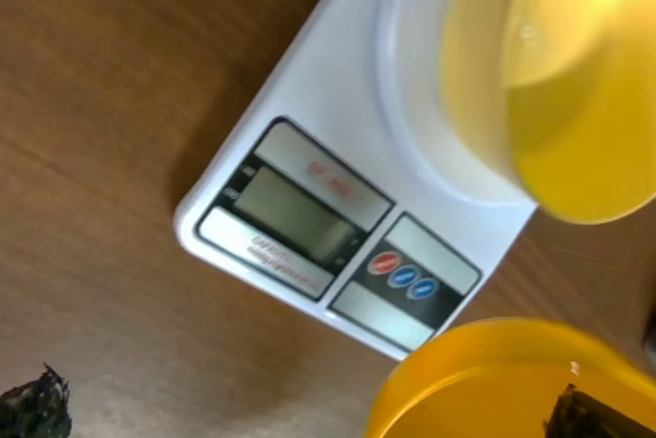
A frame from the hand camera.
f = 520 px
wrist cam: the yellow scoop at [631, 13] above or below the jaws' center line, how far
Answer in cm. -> 6.0 centimeters up
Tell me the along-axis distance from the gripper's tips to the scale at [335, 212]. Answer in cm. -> 12.4 centimeters
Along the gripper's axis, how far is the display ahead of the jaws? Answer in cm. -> 11.5 centimeters
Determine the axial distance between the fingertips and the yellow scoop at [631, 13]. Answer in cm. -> 15.6 centimeters
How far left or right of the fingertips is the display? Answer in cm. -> 1.5 centimeters to the left
